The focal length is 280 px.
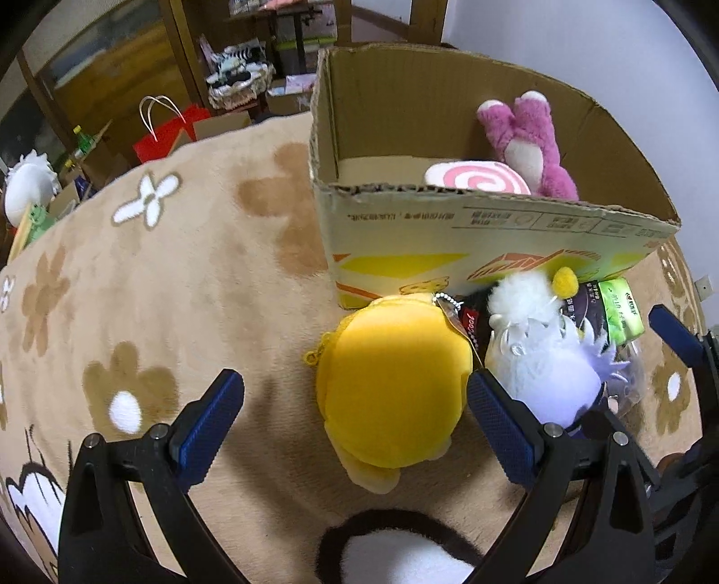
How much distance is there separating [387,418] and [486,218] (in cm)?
9.3

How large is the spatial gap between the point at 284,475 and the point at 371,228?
0.474ft

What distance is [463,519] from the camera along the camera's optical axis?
122 mm

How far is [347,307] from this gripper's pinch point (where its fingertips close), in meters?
0.049

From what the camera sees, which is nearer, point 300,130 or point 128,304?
point 128,304

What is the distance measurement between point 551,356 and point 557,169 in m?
0.139

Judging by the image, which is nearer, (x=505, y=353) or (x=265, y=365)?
(x=505, y=353)

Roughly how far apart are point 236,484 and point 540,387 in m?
0.173

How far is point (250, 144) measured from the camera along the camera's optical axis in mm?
238

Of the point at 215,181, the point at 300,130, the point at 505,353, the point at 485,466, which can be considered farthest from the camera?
the point at 300,130

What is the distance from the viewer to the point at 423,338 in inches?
5.01

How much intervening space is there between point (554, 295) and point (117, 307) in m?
0.317

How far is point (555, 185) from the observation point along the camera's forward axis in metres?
0.142

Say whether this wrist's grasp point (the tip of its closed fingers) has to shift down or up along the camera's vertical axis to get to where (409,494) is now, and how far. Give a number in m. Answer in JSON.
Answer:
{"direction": "down", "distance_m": 0.085}

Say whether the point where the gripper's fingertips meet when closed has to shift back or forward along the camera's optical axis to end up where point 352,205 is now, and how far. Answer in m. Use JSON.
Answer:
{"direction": "back", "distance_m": 0.050}

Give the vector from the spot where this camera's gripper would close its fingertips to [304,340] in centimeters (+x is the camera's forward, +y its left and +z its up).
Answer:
(3.7, 3.1, 0.6)

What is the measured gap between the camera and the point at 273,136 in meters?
0.242

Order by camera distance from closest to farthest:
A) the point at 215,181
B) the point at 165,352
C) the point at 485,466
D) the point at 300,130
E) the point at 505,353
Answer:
the point at 505,353 → the point at 485,466 → the point at 165,352 → the point at 215,181 → the point at 300,130

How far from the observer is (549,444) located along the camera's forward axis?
5.7cm

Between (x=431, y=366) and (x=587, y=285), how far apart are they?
0.122 metres

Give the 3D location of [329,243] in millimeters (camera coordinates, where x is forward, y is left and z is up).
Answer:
(103, 10, 19)

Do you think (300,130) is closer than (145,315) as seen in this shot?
No

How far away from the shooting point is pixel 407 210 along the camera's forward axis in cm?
8.4

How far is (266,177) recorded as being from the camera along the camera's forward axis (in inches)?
8.61

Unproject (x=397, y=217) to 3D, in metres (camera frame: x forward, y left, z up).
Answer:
(0.087, -0.013, 0.025)

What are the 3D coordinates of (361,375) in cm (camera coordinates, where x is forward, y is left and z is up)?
(12.7, -0.3, -3.9)

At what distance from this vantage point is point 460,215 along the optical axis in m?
0.086
